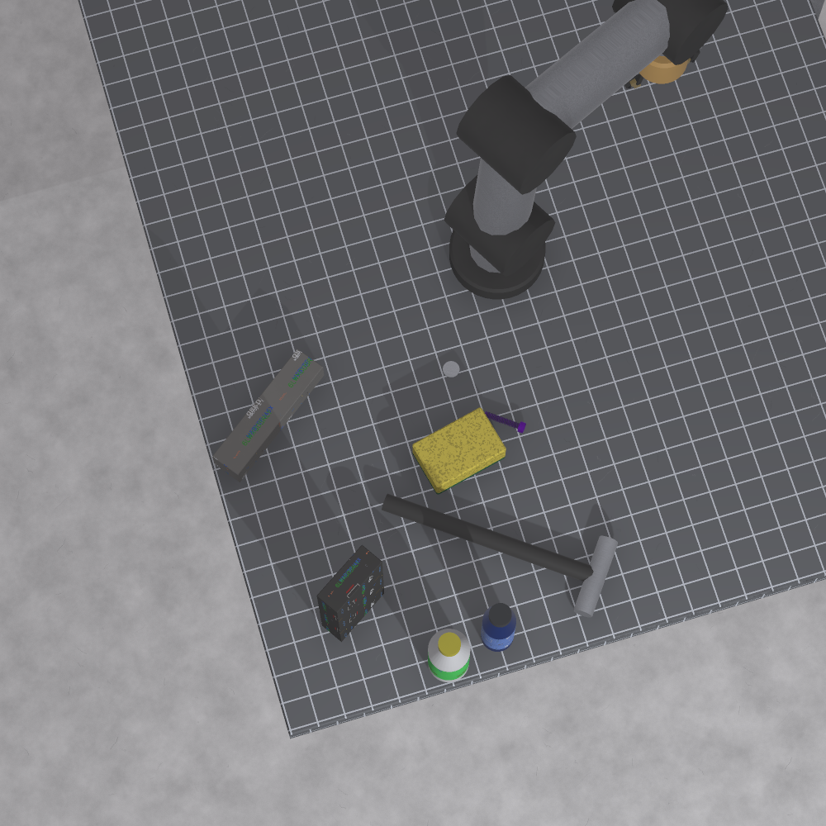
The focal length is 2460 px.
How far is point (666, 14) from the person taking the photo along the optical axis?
10.531 ft

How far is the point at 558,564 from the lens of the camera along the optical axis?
335.2cm

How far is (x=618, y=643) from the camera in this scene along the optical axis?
4.12 metres

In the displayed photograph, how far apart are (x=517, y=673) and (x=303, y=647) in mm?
838

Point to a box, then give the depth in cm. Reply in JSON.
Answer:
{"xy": [268, 415], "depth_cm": 340.0}

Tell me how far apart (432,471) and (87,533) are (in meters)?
1.00

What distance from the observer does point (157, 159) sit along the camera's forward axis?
355.6cm

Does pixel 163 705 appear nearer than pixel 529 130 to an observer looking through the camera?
No

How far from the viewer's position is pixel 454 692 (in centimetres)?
409.9

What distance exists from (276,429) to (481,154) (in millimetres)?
530

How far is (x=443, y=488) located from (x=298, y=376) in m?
0.26

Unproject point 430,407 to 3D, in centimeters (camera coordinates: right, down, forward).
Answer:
(2.5, -0.8, 344.4)

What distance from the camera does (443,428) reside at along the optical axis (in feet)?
11.13

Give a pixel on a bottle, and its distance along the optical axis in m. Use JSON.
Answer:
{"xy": [498, 627], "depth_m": 3.232}

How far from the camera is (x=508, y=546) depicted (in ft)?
11.02

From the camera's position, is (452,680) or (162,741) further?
(162,741)

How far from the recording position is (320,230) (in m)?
3.52

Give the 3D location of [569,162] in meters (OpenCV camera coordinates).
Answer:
(0.226, -0.362, 3.553)

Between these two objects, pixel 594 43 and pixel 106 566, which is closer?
pixel 594 43
